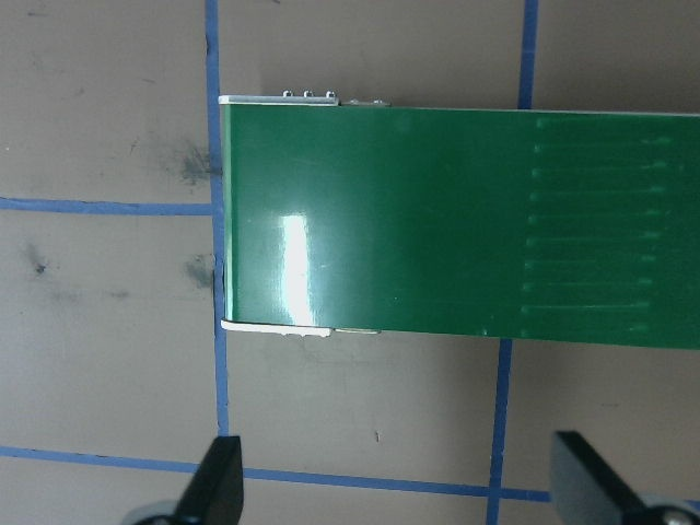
From the camera, how far is the spot at (373, 395)? Give it in cm. Tell me briefly.
Close to 43.4 centimetres.

Which of the spot at (351, 226) and the spot at (39, 37) is the camera farther from? Answer in a sentence.
It would be the spot at (39, 37).

What depth would a depth sensor at the camera report for the spot at (286, 218)? Give it in cm. Tell me briefly.
34.6 centimetres or so.

What's the camera depth reading for the spot at (112, 151)? Give it in cm. Answer in a sentence.
It's 42.1 centimetres away.

How much distance lies between the spot at (112, 151) and the spot at (351, 226), point to point? Give it in cm. Tell me briefly.
Just about 22.5 centimetres.

What distance is the spot at (456, 82) from the camera at? Give it in cm. Tell me briefly.
Roughly 38.3 centimetres.

